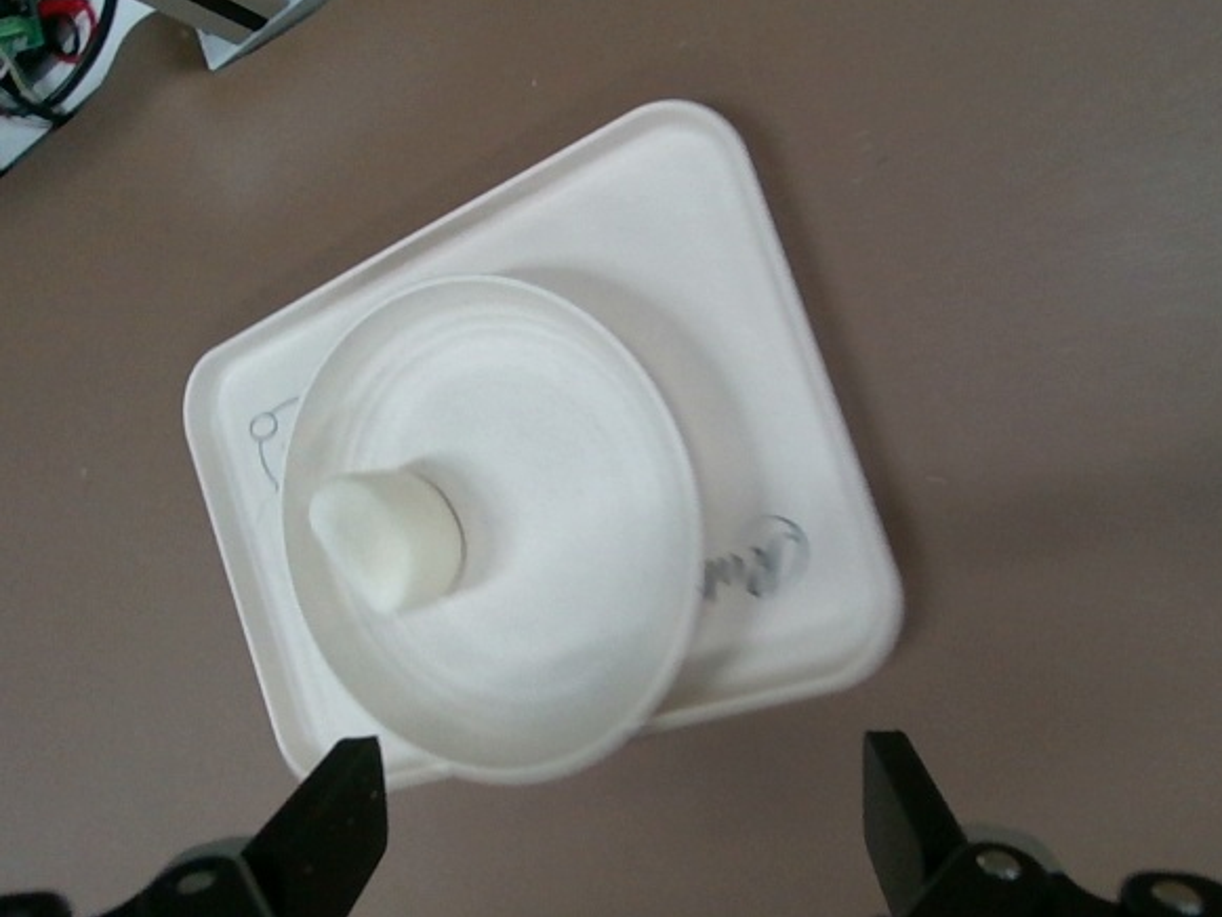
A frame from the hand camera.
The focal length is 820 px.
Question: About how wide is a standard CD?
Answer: A standard CD is about 12 centimetres across.

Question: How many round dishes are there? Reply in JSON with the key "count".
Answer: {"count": 1}

Question: I'm wondering whether the thing at <390, 539> is less wide than 3 cm. Format: JSON
Answer: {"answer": false}

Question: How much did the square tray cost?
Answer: The photo doesn't show what the tray cost, so I can't tell.

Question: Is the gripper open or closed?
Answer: Open

